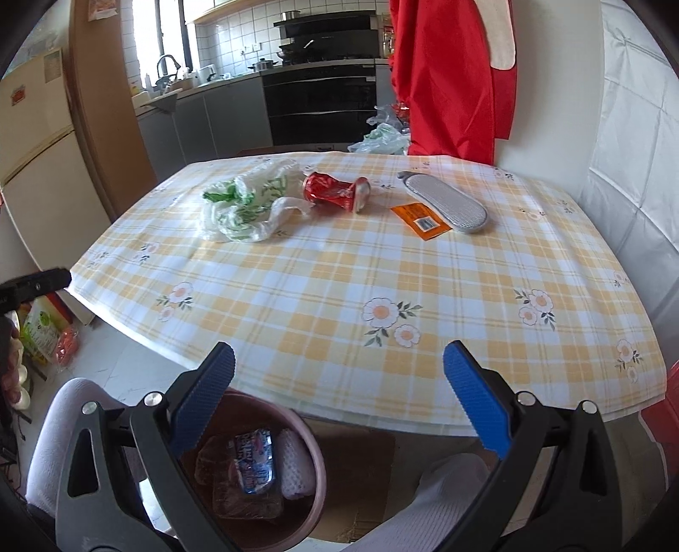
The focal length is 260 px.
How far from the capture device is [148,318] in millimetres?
283

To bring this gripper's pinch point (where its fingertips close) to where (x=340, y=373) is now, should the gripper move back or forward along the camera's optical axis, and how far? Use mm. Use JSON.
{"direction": "forward", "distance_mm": 99}

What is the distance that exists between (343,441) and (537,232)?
0.586 meters

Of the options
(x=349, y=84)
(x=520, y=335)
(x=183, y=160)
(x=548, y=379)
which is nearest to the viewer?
(x=548, y=379)

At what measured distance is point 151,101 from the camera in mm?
977

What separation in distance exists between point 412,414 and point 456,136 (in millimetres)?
601

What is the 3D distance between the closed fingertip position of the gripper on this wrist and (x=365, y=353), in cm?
12.2

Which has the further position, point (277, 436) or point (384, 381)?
point (277, 436)

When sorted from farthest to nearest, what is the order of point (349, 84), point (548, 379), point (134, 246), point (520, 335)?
point (349, 84) > point (134, 246) > point (520, 335) > point (548, 379)

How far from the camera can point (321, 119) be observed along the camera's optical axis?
1829mm

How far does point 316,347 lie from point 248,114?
227.9 centimetres

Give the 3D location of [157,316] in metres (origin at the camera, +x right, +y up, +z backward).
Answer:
(-0.247, -0.059, -0.286)

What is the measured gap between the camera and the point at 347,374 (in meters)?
0.228

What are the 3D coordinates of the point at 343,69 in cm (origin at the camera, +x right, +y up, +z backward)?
(2.0, 148.4, -148.9)

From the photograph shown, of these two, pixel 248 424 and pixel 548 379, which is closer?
pixel 548 379

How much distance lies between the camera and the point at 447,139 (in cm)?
54.3

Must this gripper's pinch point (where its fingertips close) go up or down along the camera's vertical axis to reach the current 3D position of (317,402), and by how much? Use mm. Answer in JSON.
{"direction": "down", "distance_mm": 78}

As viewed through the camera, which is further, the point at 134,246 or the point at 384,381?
the point at 134,246

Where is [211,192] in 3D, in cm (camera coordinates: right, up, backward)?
(-21.4, 13.2, -38.4)

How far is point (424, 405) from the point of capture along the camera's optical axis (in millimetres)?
199

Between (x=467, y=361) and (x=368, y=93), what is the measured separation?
204.5 centimetres

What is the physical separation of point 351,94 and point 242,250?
183.2 centimetres

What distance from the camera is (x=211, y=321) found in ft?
0.915

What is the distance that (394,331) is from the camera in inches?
10.11

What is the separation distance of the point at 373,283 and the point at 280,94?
2.076 meters

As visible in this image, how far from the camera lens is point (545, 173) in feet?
1.651

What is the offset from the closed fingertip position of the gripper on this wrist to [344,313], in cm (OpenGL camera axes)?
(0.3, -0.8, -14.9)
